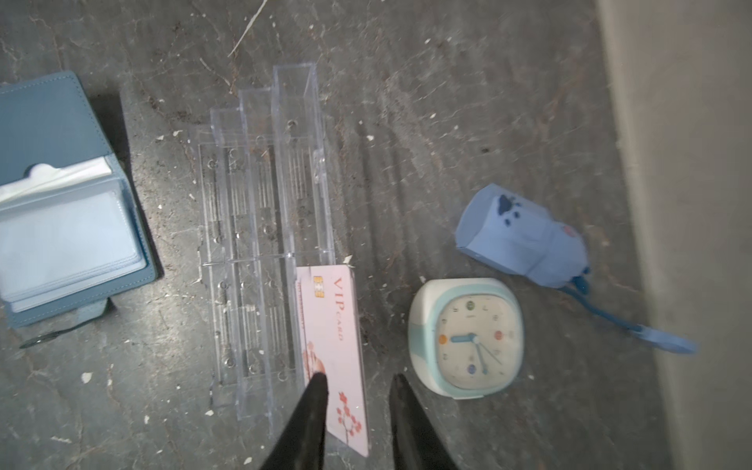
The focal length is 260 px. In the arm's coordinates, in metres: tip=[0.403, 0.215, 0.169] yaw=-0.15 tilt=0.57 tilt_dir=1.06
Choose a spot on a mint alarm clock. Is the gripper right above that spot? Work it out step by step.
Mint alarm clock: at (467, 337)
Spot straight below the gripper: (337, 343)
Offset right in the picture ≈ 0.123 m
Offset up in the picture ≈ -0.024 m, after correcting for the viewing angle (in raw pixels, the point is above the landing spot)
Picture right, in the arm's axes = (cos(yaw), sin(yaw)) = (cos(-0.15), sin(-0.15)) = (0.989, -0.149)
Picture up, in the arm's axes = (-sin(yaw), cos(yaw)) = (0.149, 0.989)
Move = offset right × picture right + offset up × picture up = 0.123 × (0.989, -0.149) + (-0.024) × (0.149, 0.989) = (0.118, -0.042) m
New position = tip + move = (0.403, 0.215) + (0.118, -0.042) = (0.521, 0.173) m
Length of the move = √(0.118² + (-0.042)²) = 0.125 m
Lined up (within 0.02 m)? 0.125 ≥ 0.02, so no
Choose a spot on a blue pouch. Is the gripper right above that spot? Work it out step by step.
Blue pouch: at (521, 240)
Spot straight below the gripper: (337, 343)
Offset right in the picture ≈ 0.151 m
Offset up in the picture ≈ 0.053 m
Picture right, in the arm's axes = (cos(yaw), sin(yaw)) = (cos(-0.15), sin(-0.15)) = (0.989, -0.149)
Picture up, in the arm's axes = (-sin(yaw), cos(yaw)) = (0.149, 0.989)
Move = offset right × picture right + offset up × picture up = 0.151 × (0.989, -0.149) + 0.053 × (0.149, 0.989) = (0.157, 0.030) m
New position = tip + move = (0.403, 0.215) + (0.157, 0.030) = (0.560, 0.245) m
Length of the move = √(0.157² + 0.030²) = 0.160 m
Lined up (within 0.02 m)? 0.160 ≥ 0.02, so no
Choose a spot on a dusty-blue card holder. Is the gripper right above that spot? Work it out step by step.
Dusty-blue card holder: at (60, 195)
Spot straight below the gripper: (337, 343)
Offset right in the picture ≈ -0.198 m
Offset up in the picture ≈ 0.087 m
Picture right, in the arm's axes = (cos(yaw), sin(yaw)) = (cos(-0.15), sin(-0.15)) = (0.989, -0.149)
Picture up, in the arm's axes = (-sin(yaw), cos(yaw)) = (0.149, 0.989)
Move = offset right × picture right + offset up × picture up = -0.198 × (0.989, -0.149) + 0.087 × (0.149, 0.989) = (-0.183, 0.116) m
New position = tip + move = (0.403, 0.215) + (-0.183, 0.116) = (0.220, 0.331) m
Length of the move = √((-0.183)² + 0.116²) = 0.217 m
Lined up (within 0.02 m)? 0.217 ≥ 0.02, so no
